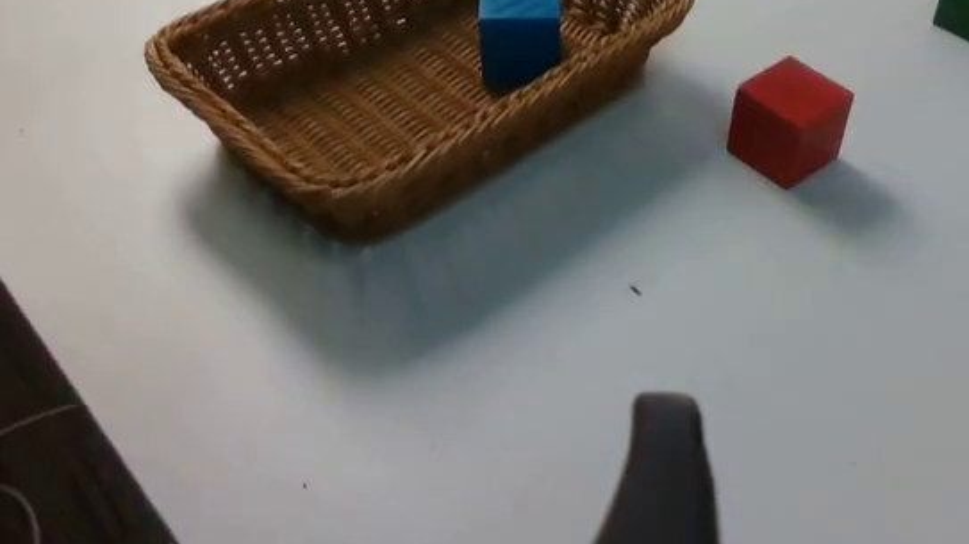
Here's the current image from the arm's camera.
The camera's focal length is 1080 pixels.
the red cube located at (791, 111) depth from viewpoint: 62.0cm
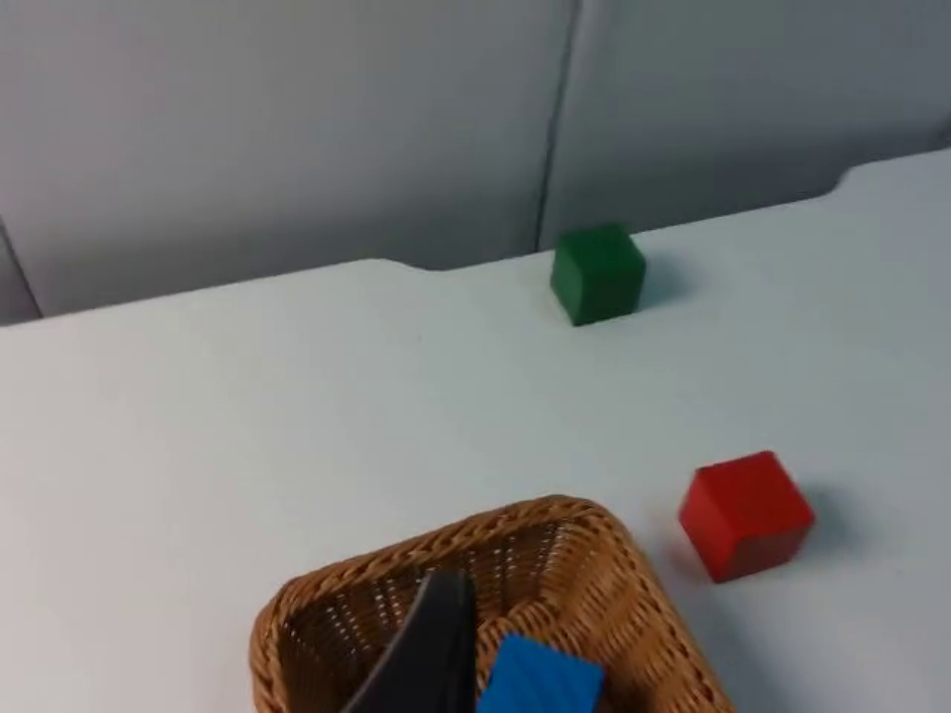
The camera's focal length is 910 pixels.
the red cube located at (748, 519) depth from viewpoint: 50.3cm
